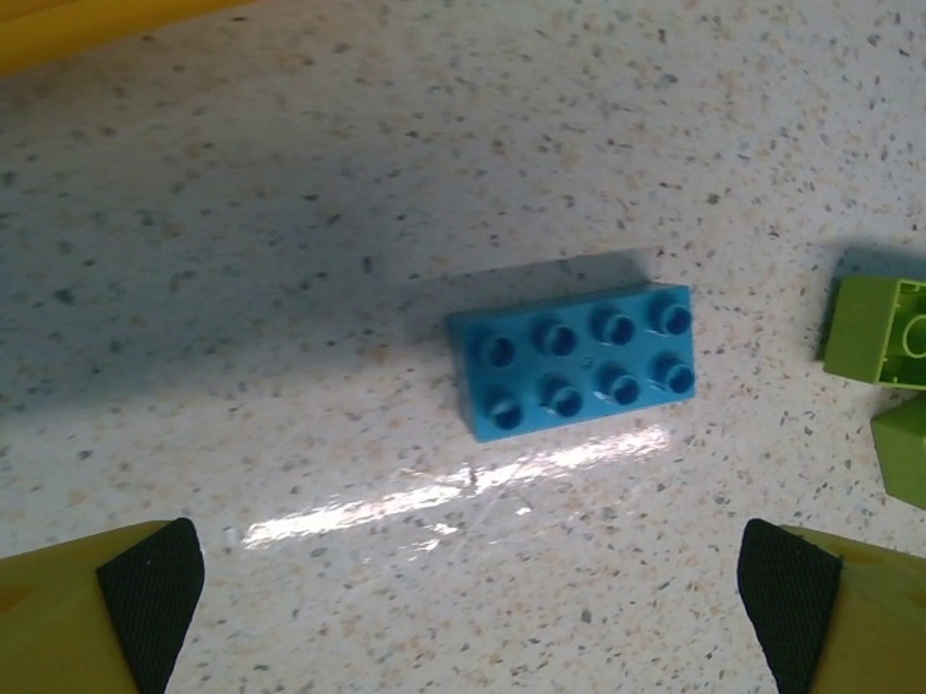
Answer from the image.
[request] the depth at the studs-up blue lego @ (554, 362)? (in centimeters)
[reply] 14.4 cm or so.
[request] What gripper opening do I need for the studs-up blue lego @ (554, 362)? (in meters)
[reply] That'd be about 0.033 m.
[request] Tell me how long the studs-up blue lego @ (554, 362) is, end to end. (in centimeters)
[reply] Roughly 6.4 cm.
